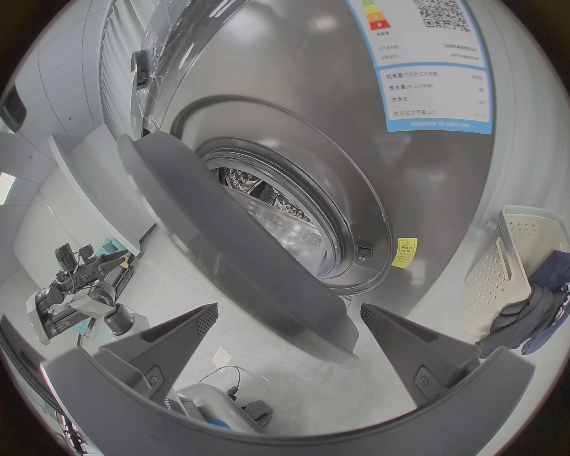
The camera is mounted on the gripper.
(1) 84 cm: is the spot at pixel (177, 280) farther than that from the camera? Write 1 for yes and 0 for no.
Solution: 1
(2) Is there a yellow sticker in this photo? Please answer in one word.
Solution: Yes
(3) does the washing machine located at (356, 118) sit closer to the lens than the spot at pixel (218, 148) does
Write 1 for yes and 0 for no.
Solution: 1
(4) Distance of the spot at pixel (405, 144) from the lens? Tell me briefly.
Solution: I'd estimate 6.9 cm.
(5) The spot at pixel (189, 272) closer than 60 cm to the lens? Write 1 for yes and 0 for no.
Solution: 0
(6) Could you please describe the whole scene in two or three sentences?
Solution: A wide-angle camera looks past two dark gripper fingers at a grey front-loading washing machine with its round door open. A light-coloured basket with dark fabric stands on the right, and some dark mechanical equipment is on the left. The room has pale walls and a light floor.
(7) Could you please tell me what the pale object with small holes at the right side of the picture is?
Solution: It is a light beige basket with dark fabric hanging over its edge.
